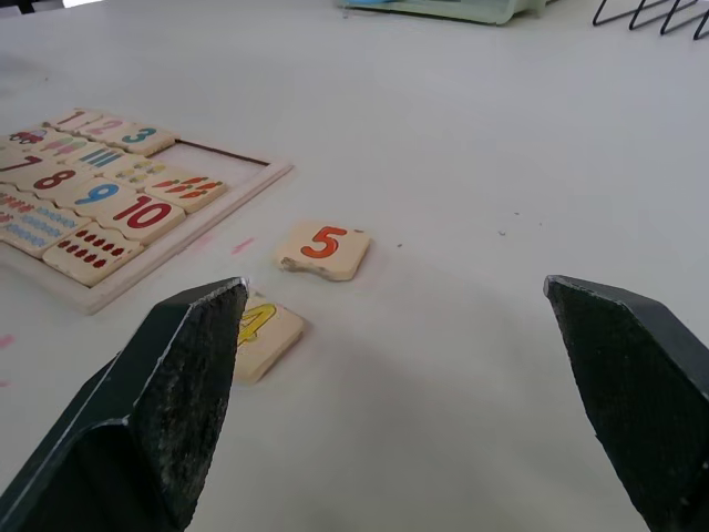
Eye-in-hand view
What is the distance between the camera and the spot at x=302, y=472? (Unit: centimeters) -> 11.2
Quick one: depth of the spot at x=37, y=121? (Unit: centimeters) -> 31.1
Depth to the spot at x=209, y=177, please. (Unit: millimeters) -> 227
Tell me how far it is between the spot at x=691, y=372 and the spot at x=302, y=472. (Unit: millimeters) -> 89
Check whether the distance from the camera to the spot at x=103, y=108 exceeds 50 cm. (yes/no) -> No
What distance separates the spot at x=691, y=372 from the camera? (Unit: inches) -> 2.4
